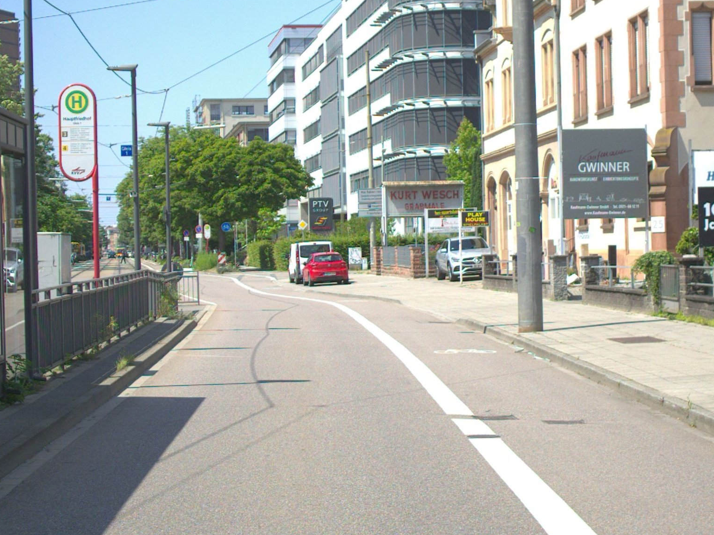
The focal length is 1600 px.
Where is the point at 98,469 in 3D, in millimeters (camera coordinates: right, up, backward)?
(-1794, -1392, -11074)

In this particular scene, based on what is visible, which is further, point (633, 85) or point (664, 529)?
point (633, 85)

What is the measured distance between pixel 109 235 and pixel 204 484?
1293 cm

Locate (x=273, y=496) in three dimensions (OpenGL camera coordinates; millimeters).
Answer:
(-513, -1404, -9843)

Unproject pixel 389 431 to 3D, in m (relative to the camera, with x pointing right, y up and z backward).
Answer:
(0.27, -1.36, -13.36)

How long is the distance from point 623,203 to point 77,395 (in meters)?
26.3

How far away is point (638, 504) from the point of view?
31.0 feet

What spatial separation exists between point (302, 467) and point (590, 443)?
8.64 ft

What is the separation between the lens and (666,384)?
1644 centimetres

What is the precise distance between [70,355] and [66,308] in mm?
647

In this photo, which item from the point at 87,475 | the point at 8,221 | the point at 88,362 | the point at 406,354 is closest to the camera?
the point at 87,475

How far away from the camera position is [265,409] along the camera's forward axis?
1518 cm

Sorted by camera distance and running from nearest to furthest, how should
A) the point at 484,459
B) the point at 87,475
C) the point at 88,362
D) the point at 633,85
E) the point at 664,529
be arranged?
the point at 664,529, the point at 87,475, the point at 484,459, the point at 88,362, the point at 633,85

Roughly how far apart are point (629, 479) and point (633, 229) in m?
34.6

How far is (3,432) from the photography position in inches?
475

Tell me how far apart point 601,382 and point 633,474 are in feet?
24.3

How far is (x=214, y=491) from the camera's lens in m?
10.1

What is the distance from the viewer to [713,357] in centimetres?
1921

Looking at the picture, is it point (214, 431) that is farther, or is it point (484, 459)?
point (214, 431)

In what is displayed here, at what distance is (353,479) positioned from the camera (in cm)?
1041

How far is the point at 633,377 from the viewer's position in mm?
17250

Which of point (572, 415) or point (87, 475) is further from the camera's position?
point (572, 415)

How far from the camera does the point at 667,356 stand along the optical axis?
19729 millimetres
